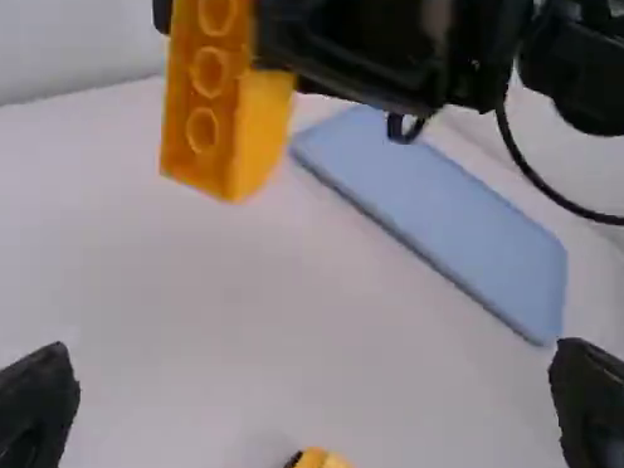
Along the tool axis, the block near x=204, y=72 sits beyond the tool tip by 49 millimetres.
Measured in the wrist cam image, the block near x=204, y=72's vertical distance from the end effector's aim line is 46 millimetres up.
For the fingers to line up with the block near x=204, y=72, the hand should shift 27 millimetres to the left.
